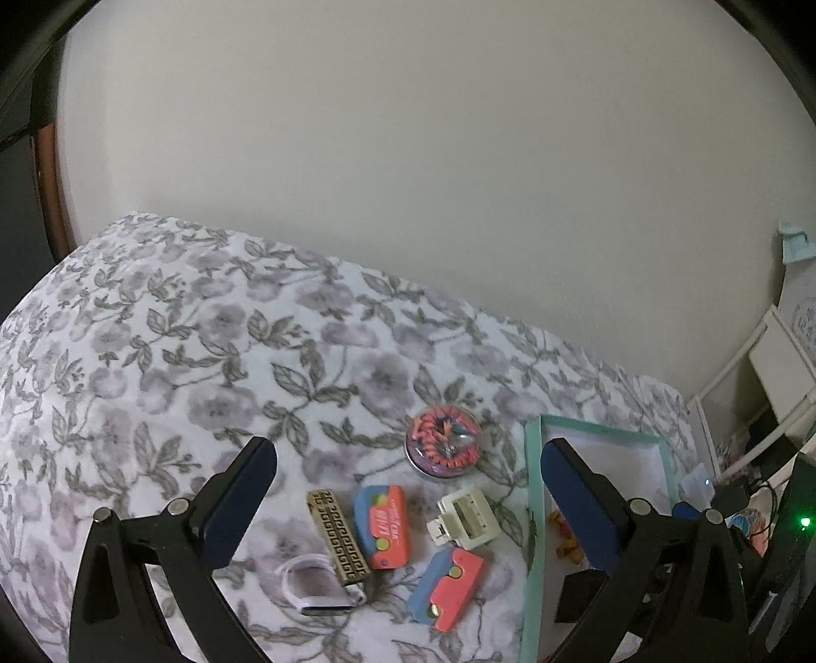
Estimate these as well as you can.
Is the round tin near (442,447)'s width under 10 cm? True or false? True.
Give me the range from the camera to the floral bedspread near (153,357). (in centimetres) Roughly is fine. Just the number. 27
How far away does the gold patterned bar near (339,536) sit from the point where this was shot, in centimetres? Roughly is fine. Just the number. 20
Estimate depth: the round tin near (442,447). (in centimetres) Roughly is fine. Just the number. 27
